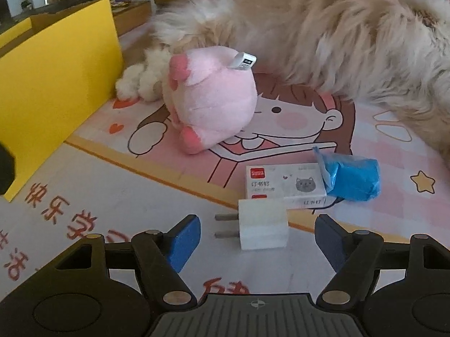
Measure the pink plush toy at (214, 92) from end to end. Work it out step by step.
Real size ≈ 7.3 cm
Endpoints: (196, 48), (233, 136)
Size in pixels = √((233 − 196)² + (136 − 48)²) = 95 px
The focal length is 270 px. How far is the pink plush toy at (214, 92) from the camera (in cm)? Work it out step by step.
Depth = focal length × real size ÷ size in pixels = 270 × 7.3 ÷ 95 = 20.7 cm
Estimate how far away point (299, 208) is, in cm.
18.0
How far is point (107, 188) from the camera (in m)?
0.191
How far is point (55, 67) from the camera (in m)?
0.195
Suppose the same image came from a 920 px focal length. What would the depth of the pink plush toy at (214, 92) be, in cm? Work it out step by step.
Depth = focal length × real size ÷ size in pixels = 920 × 7.3 ÷ 95 = 70.7 cm
